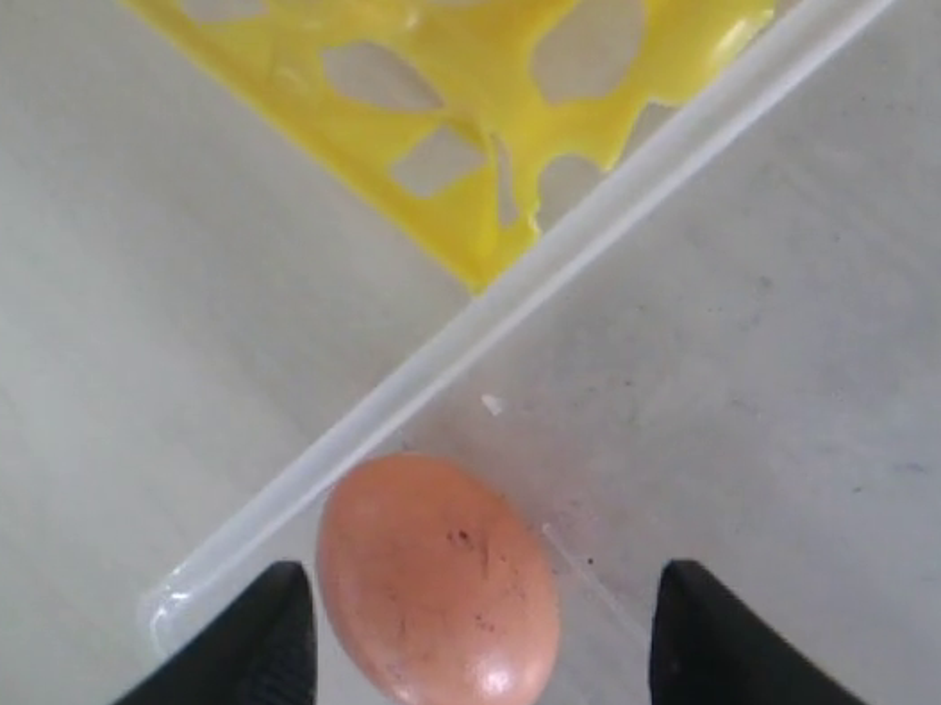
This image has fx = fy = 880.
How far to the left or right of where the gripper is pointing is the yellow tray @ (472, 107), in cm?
left 0.1
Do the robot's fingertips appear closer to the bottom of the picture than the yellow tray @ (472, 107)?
yes
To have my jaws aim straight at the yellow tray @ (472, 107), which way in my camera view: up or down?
up
